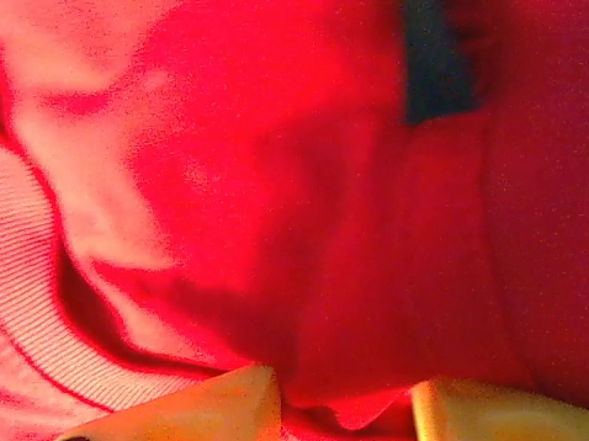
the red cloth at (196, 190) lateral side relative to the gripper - Left.
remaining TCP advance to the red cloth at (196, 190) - 0.7 cm.
